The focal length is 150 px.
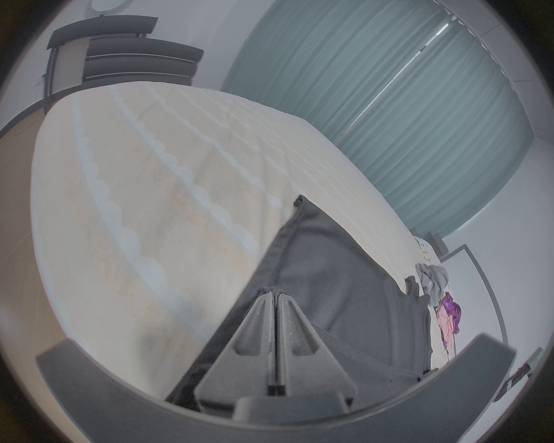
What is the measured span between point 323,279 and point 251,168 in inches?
6.93

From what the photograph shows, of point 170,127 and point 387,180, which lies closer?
point 170,127

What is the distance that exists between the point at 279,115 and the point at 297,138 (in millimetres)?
244

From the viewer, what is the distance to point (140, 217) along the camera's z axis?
0.296ft

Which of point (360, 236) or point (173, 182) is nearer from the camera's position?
point (173, 182)

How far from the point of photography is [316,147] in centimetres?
56.6

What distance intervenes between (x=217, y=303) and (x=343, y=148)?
5.361 feet

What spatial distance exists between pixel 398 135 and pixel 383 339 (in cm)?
165.9

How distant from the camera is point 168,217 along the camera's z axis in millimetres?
105

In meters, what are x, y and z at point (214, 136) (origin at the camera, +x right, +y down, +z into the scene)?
(-0.098, -0.135, 0.206)

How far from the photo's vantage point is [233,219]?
0.142m

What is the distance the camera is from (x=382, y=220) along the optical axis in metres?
0.520

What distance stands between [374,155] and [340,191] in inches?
51.19

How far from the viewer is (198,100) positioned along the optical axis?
26.0 cm

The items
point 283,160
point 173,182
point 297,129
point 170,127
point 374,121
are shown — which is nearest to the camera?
point 173,182

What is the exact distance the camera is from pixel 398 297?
0.231 metres

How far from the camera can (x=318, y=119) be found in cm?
130.1

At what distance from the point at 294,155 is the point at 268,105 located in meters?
1.587

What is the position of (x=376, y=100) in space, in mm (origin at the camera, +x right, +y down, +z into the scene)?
(920, -1125, 978)

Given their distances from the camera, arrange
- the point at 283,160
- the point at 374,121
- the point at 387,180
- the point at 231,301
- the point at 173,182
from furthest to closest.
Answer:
the point at 387,180 > the point at 374,121 > the point at 283,160 > the point at 173,182 > the point at 231,301

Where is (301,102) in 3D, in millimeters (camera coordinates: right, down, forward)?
(251, -1224, 1279)

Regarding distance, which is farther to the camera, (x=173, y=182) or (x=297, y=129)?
(x=297, y=129)

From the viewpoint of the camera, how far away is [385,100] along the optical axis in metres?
0.939
